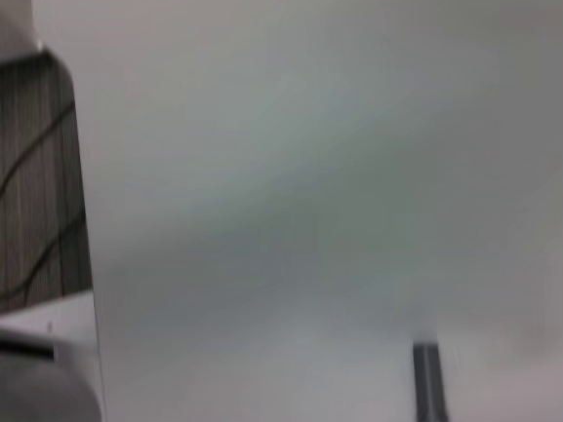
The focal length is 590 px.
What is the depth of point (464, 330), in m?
0.269
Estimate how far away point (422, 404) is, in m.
0.250
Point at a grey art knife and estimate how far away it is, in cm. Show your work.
Position in the image: (426, 384)
Edge pixels: (415, 387), (443, 386)
Apparent size = sqrt((443 - 415)^2 + (387 - 386)^2) = 28 px
Physical size: about 1.2 cm
Distance from the camera = focal length * physical size / apparent size = 590 * 1.2 / 28 = 25.3 cm
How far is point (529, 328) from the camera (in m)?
0.264
